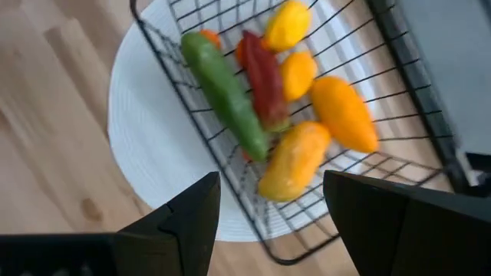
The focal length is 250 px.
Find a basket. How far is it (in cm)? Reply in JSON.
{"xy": [358, 43], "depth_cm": 36.6}
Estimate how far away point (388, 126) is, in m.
0.38
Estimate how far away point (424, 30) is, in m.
0.38
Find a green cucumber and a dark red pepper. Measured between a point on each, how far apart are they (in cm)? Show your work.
Green cucumber: at (224, 91), depth ≈ 27.8 cm
Dark red pepper: at (270, 103), depth ≈ 29.0 cm
Offset in the image plane ≈ 5.4 cm
Depth offset = 29.0 − 27.8 = 1.2 cm
Total distance = √(offset in the image plane² + depth offset²) = √(5.4² + 1.2²) = 5.5 cm
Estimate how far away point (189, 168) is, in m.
0.34
